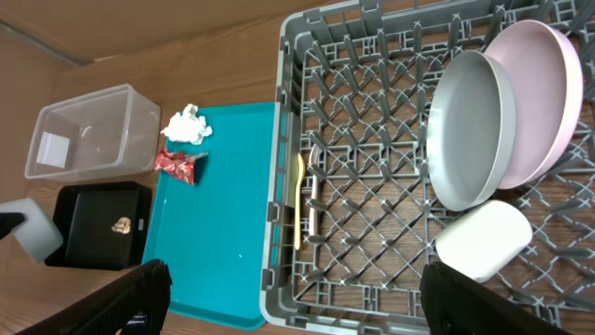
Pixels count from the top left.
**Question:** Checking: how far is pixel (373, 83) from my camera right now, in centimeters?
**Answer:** Close to 53.0 centimeters.

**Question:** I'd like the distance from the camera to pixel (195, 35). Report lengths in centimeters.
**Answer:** I'd say 75.6 centimeters.

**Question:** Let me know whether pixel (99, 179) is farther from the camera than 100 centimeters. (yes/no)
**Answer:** no

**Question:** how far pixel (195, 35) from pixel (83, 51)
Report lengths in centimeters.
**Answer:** Around 40.2 centimeters.

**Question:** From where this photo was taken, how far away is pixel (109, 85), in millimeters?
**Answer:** 839 millimeters, roughly.

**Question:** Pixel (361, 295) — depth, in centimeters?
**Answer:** 45.4 centimeters from the camera.

